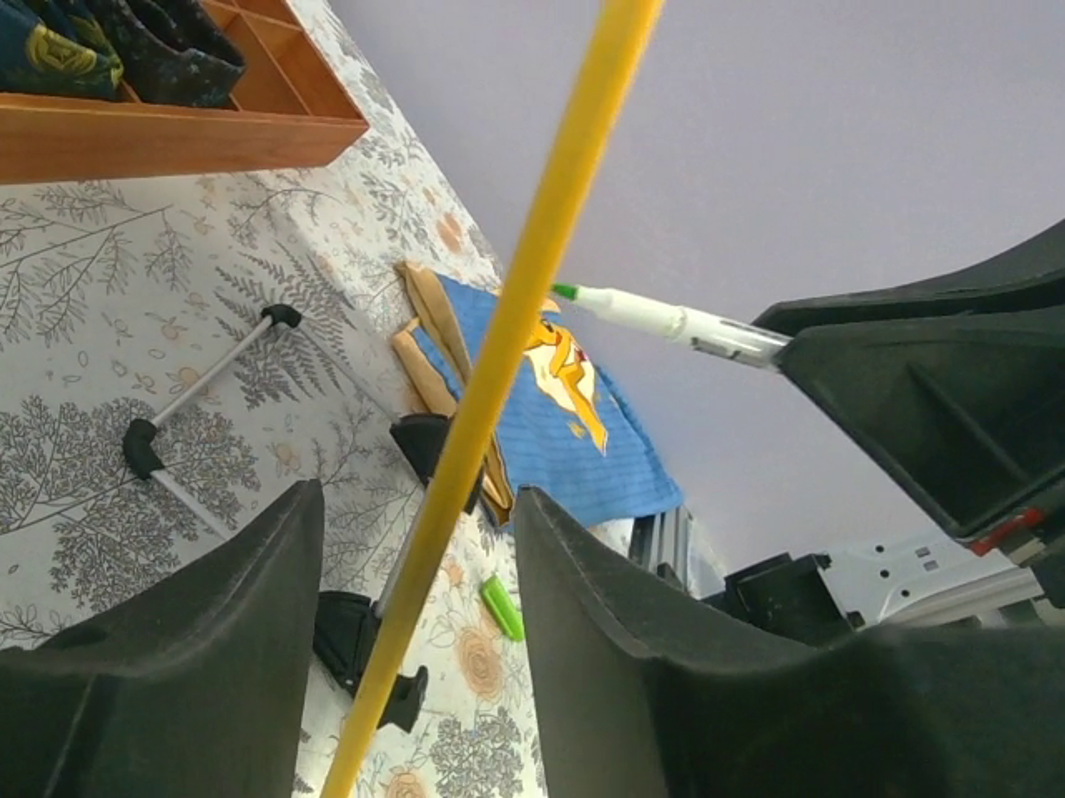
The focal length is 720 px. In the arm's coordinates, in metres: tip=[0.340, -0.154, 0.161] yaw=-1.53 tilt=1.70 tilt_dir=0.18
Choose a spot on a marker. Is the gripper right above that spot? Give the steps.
Marker: at (711, 333)
Where the gripper would land: (57, 731)
Offset right in the picture ≈ 0.044 m
Offset up in the picture ≈ 0.050 m
Picture right, in the arm's axes = (cos(yaw), sin(yaw)) = (cos(-1.53), sin(-1.53)) = (0.041, -0.999)
Picture up, in the arm's axes = (-sin(yaw), cos(yaw)) = (0.999, 0.041)
Move = offset right * picture right + offset up * picture up = 0.044 * (0.041, -0.999) + 0.050 * (0.999, 0.041) = (0.052, -0.042) m
Target = tip + move = (0.340, -0.154) + (0.052, -0.042) = (0.392, -0.196) m
Distance to move = sqrt(0.052^2 + (-0.042)^2) = 0.067 m
Lined up (within 0.02 m)? 0.067 >= 0.02, so no
